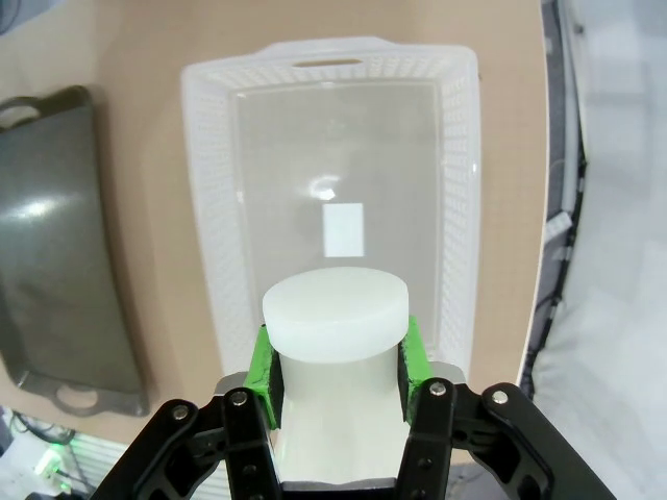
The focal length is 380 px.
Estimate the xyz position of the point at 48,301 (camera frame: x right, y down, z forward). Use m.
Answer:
(-0.369, 0.055, 0.386)

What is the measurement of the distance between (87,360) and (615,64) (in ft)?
4.661

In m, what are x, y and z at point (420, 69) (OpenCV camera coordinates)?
(0.068, -0.150, 0.267)

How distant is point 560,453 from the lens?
0.079 metres

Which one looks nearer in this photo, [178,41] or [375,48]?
[375,48]

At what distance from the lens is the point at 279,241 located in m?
0.352

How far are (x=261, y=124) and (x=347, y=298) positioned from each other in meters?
0.244

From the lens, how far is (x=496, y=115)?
0.309 metres

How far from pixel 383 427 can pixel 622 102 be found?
1198 mm

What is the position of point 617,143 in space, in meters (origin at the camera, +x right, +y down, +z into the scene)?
(0.854, -0.351, 0.873)

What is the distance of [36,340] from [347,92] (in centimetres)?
51.5

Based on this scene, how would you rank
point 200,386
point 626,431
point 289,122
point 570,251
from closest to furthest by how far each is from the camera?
point 289,122 → point 200,386 → point 626,431 → point 570,251

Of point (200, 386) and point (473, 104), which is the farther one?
point (200, 386)

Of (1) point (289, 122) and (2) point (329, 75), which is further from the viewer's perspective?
(1) point (289, 122)

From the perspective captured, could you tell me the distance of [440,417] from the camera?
3.77 inches

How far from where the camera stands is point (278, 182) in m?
0.336

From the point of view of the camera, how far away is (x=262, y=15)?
290 millimetres

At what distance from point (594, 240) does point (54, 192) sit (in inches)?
53.28

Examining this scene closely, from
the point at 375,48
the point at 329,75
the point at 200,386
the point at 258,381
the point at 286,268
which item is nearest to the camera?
the point at 258,381

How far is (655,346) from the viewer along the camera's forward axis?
30.52 inches

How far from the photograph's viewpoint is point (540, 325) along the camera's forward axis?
50.19 inches

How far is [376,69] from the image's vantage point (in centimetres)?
27.1

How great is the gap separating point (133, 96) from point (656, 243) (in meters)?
1.200
